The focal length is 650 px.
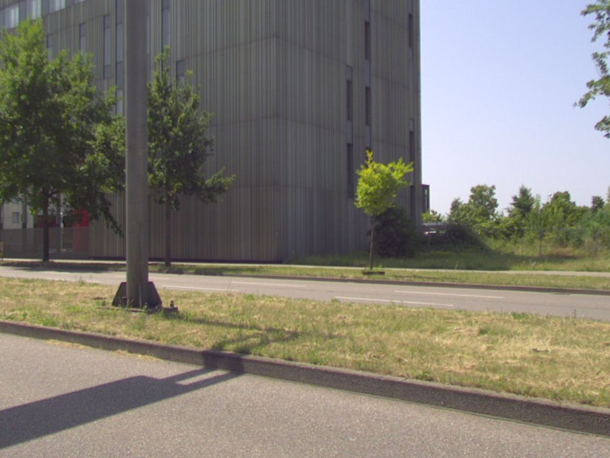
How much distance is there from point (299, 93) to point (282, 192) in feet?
19.0

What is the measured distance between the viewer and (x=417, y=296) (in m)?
15.7

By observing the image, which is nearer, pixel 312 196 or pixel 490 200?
pixel 312 196

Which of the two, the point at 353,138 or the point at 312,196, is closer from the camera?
the point at 312,196

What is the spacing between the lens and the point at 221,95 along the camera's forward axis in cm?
3689

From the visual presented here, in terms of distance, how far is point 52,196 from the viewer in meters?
35.8

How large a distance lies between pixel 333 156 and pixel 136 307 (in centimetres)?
3069

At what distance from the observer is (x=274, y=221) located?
34697mm

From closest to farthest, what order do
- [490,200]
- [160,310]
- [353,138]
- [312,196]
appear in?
[160,310] < [312,196] < [353,138] < [490,200]

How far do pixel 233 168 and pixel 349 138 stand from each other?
27.8 ft

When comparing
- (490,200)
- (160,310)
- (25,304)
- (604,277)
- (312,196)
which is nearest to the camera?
(160,310)

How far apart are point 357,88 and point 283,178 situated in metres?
10.1

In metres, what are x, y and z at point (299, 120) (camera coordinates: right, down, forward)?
(-0.35, -5.93, 36.45)

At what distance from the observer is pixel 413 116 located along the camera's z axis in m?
48.3

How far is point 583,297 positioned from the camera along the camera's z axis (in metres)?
16.2

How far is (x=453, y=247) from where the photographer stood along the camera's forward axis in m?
41.9

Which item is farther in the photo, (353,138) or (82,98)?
(353,138)

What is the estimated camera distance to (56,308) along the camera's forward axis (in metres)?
10.1

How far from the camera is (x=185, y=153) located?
1164 inches

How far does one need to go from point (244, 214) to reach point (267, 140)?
13.6 feet

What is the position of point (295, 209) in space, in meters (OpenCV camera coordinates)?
(-0.55, -1.03, 36.01)

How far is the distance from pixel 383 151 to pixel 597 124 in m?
26.2

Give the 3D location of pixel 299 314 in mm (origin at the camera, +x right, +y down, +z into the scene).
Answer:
(-80, 1199, 9405)
